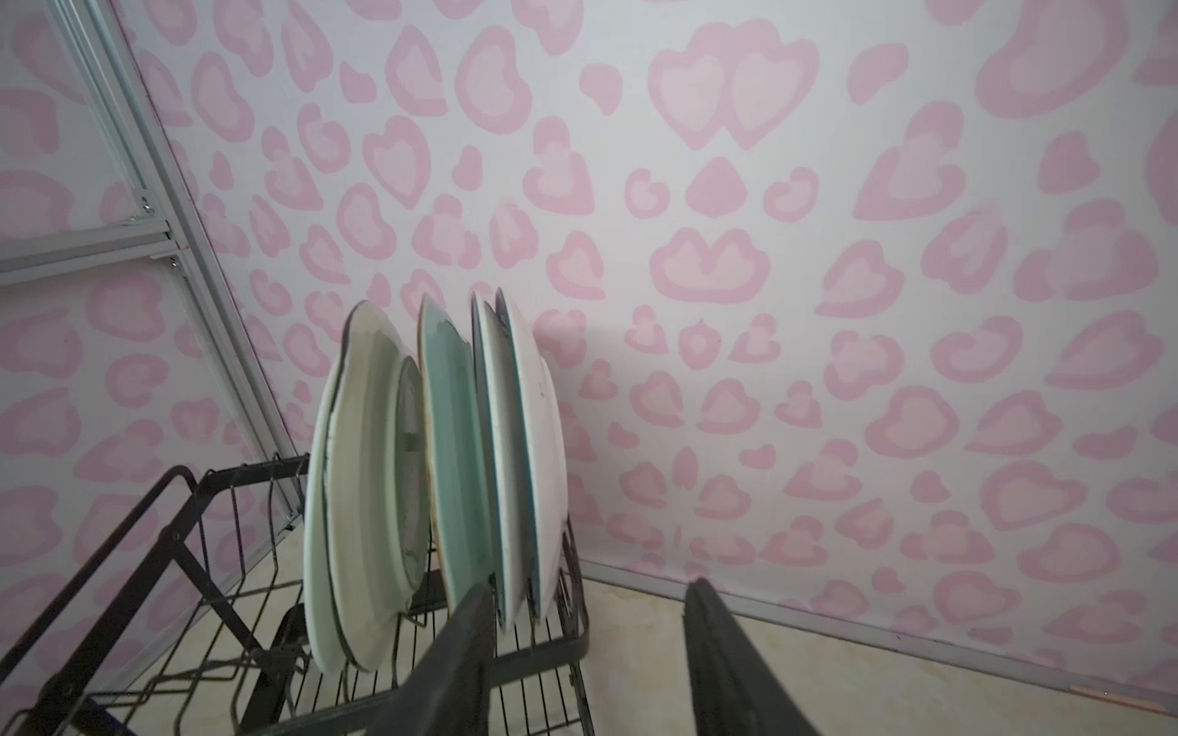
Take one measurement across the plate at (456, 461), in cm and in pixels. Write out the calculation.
Real size ≈ 2.5 cm
Edges: (426, 454), (483, 450)
Apparent size = √((483 − 426)² + (454 − 450)²) = 57 px
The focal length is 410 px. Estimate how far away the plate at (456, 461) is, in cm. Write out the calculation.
Distance from the camera = focal length × real size / apparent size = 410 × 2.5 / 57 = 18.0 cm
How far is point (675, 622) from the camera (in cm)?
47.3
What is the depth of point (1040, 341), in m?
0.323
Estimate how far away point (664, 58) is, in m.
0.317
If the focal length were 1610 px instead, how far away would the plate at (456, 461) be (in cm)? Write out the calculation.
Distance from the camera = focal length × real size / apparent size = 1610 × 2.5 / 57 = 70.6 cm
